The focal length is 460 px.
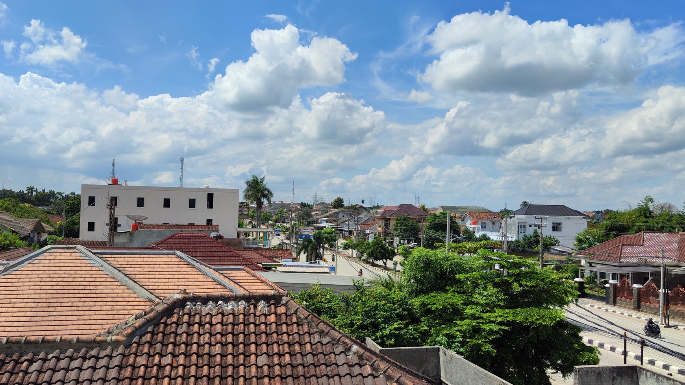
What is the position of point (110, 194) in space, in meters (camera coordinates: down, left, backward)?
(0.20, 23.59, -46.84)

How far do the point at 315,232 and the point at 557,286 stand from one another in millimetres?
50859

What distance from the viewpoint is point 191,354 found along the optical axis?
6.48 m

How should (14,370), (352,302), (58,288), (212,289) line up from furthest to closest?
(352,302) → (212,289) → (58,288) → (14,370)

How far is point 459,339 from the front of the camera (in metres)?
14.3

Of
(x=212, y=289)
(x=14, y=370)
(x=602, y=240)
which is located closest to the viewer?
(x=14, y=370)

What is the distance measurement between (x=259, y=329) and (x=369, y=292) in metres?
10.6

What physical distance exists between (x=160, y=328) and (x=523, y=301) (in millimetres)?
12835

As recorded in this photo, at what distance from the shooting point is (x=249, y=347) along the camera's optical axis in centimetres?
671

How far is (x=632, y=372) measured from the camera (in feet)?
37.1

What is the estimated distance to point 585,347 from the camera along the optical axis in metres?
15.0

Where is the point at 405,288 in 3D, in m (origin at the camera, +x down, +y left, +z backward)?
(3.77, -2.48, -18.14)

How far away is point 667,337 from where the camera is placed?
27047 mm

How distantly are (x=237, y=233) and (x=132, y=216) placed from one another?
14198mm

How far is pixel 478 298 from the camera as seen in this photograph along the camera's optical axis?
15523 millimetres

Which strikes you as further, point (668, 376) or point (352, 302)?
point (352, 302)

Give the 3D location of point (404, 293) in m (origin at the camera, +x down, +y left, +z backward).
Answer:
(3.80, -2.35, -17.34)

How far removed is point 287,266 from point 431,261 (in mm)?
16661

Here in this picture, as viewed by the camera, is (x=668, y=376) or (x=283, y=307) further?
(x=668, y=376)

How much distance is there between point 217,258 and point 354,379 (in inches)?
708

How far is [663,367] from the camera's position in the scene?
20.7 metres

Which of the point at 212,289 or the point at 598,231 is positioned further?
the point at 598,231

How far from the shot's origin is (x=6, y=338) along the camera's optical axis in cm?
657
